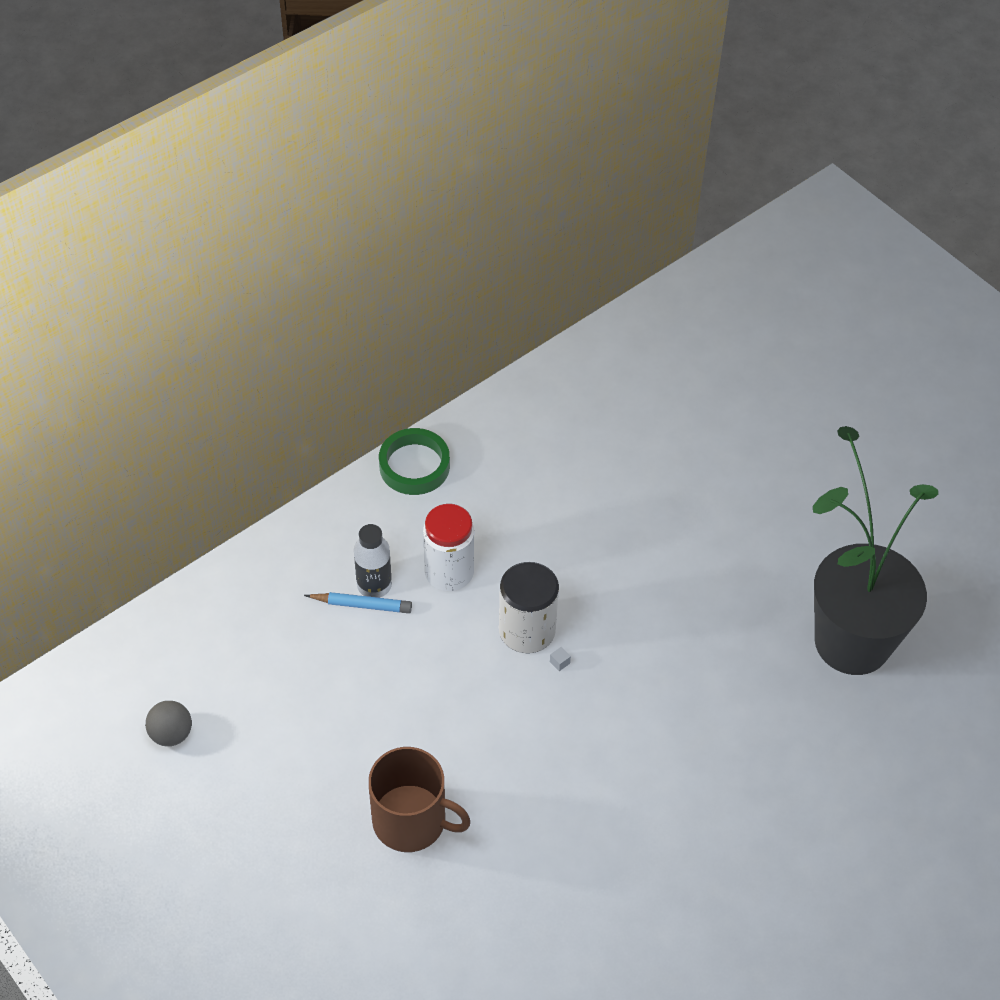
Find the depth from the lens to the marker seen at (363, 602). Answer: 2.32 meters.
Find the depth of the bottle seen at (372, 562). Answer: 2.28 meters.
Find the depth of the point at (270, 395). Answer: 2.73 meters.
